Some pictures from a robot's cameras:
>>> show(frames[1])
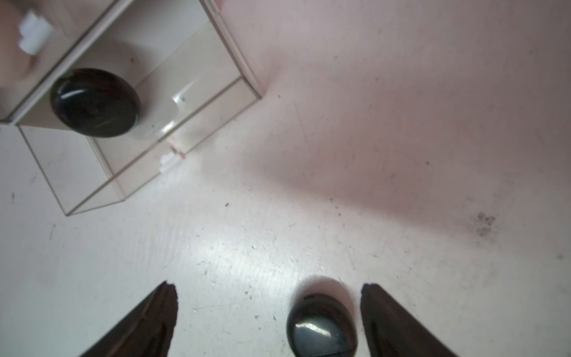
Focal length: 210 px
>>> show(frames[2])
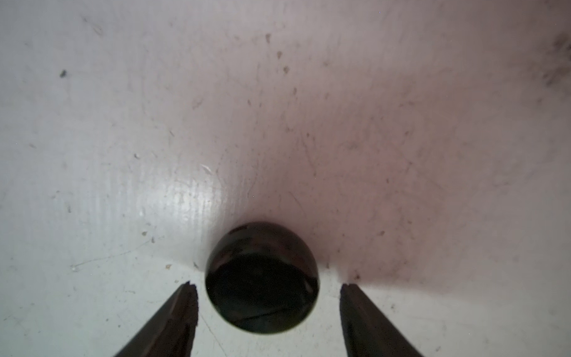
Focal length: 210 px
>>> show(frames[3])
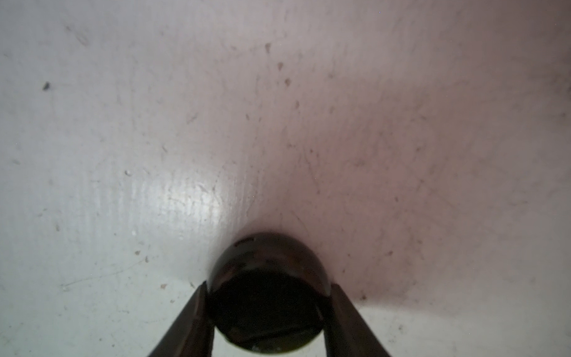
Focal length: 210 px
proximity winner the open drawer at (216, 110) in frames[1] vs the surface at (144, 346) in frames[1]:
The surface at (144, 346) in frames[1].
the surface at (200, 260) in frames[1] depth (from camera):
171 mm.
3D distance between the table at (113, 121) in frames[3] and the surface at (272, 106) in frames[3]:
58 mm.
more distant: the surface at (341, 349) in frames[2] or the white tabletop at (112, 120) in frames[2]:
The surface at (341, 349) in frames[2].
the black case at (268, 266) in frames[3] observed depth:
79 mm.
